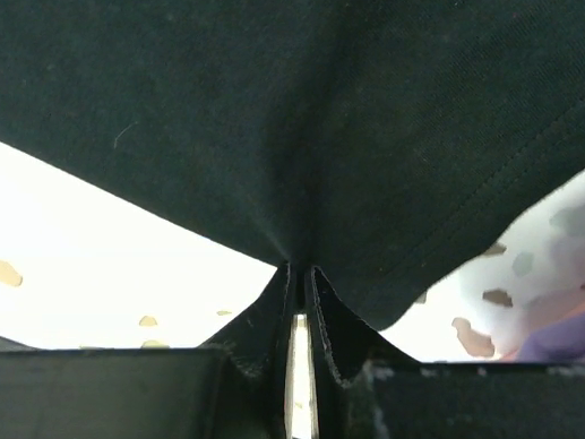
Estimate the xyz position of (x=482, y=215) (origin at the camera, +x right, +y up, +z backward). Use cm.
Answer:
(5.8, 0.1, -13.4)

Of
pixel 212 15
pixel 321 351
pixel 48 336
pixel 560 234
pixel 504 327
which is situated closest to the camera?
pixel 321 351

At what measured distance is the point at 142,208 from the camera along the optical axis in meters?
0.152

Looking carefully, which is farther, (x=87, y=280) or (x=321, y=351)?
(x=87, y=280)

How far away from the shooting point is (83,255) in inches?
6.72

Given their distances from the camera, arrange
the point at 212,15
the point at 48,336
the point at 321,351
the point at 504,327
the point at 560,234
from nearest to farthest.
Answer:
the point at 321,351 → the point at 212,15 → the point at 560,234 → the point at 504,327 → the point at 48,336

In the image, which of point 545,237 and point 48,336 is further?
point 48,336

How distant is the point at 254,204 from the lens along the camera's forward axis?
5.64 inches

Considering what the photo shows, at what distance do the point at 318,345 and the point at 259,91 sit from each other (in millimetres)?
72

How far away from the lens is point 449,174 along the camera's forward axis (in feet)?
0.421

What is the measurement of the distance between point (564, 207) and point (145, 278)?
0.149 metres

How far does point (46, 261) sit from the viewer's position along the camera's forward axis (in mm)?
175

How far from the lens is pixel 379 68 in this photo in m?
0.116

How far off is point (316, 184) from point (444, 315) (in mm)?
77

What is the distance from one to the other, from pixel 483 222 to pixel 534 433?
0.379 ft

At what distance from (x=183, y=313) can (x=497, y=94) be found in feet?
0.467

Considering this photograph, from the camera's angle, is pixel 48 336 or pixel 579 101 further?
pixel 48 336

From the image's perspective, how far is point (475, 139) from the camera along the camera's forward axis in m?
0.121

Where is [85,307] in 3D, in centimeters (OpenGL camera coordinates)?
(-8.8, -3.7, -19.1)

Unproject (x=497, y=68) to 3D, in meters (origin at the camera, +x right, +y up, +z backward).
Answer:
(0.052, 0.039, -0.111)

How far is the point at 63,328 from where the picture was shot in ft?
0.667

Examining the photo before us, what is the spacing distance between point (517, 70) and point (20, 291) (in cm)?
20.1

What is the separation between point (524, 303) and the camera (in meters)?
0.160
